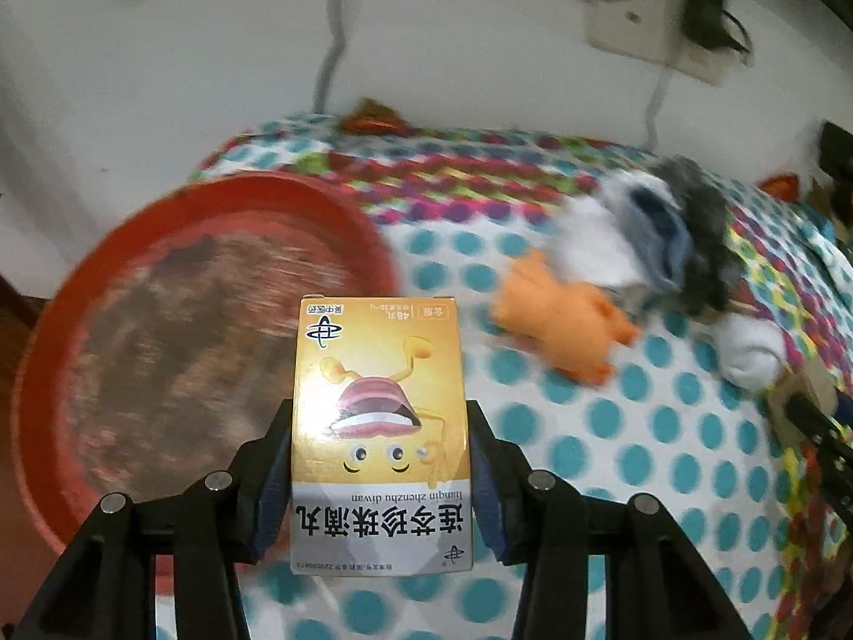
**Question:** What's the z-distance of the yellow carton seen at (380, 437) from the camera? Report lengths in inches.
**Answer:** 4.0 in

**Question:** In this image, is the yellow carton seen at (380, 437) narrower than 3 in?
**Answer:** yes

